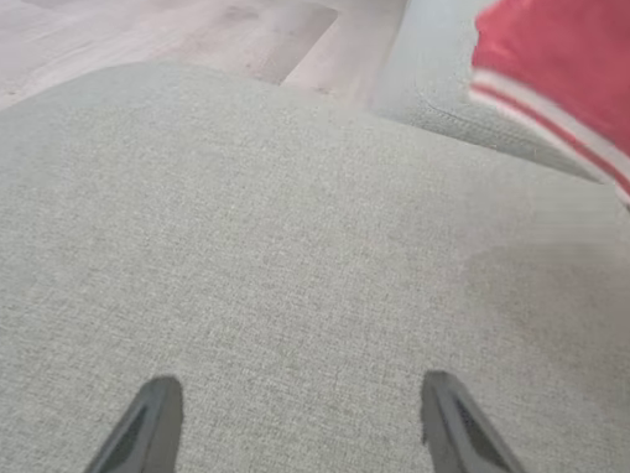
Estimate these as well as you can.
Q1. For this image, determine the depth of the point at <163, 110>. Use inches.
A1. 16.0 inches or so.

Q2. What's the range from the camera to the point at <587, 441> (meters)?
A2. I'd say 0.223 meters.

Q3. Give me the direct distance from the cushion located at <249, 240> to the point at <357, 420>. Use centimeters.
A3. Estimated: 10.9 centimeters.

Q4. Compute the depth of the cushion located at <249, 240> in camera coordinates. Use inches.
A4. The cushion located at <249, 240> sits about 11.3 inches away.

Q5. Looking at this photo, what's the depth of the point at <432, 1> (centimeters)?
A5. Around 114.0 centimeters.

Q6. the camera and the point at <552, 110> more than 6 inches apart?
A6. Yes

